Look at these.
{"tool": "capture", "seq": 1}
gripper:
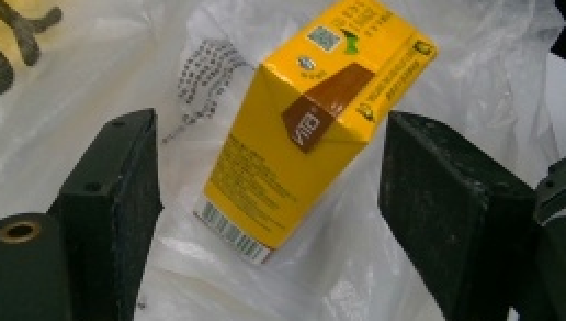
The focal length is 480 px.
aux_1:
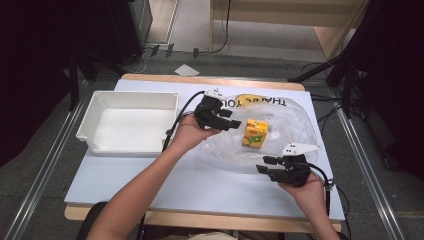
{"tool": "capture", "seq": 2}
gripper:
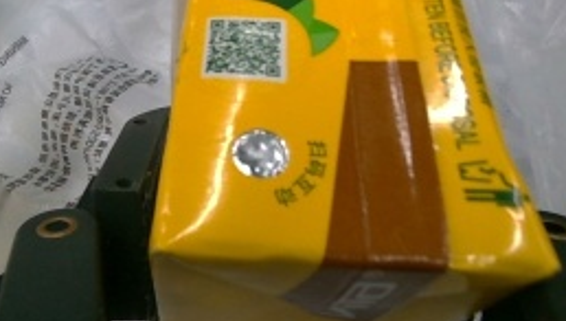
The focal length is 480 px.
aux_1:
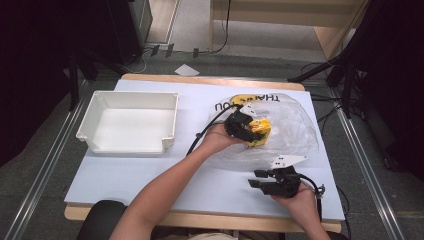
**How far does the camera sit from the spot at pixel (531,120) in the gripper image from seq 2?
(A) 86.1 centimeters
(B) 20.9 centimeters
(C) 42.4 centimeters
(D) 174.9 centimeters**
(B) 20.9 centimeters

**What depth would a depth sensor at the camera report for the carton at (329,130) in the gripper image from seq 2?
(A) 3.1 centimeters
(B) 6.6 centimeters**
(B) 6.6 centimeters

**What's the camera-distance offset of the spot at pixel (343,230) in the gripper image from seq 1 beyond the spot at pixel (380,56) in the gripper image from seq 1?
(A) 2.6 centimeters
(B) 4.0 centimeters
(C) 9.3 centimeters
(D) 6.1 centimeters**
(C) 9.3 centimeters

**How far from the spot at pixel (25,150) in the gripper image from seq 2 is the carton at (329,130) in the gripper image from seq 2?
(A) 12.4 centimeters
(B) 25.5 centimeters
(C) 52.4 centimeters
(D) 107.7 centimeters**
(A) 12.4 centimeters

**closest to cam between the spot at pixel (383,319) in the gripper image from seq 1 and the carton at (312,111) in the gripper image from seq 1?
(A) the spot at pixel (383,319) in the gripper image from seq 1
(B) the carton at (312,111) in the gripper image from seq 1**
(B) the carton at (312,111) in the gripper image from seq 1

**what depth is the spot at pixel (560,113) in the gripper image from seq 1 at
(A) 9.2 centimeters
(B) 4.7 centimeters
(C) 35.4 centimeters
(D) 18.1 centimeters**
(C) 35.4 centimeters

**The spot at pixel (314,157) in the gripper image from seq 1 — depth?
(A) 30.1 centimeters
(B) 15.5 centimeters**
(B) 15.5 centimeters

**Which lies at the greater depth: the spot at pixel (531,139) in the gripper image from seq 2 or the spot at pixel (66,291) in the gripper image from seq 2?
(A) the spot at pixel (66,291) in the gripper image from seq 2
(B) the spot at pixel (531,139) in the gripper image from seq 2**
(B) the spot at pixel (531,139) in the gripper image from seq 2

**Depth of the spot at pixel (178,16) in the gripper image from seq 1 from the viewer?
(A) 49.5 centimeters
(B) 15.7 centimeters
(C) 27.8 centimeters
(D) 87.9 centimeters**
(C) 27.8 centimeters

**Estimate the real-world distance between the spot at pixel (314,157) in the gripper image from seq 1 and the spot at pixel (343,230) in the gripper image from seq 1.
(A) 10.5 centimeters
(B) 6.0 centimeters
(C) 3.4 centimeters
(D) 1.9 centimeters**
(A) 10.5 centimeters

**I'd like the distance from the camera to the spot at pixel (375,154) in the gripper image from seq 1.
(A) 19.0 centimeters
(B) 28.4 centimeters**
(B) 28.4 centimeters

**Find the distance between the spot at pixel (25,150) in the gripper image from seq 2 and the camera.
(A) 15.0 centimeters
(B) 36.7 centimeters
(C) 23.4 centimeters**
(A) 15.0 centimeters

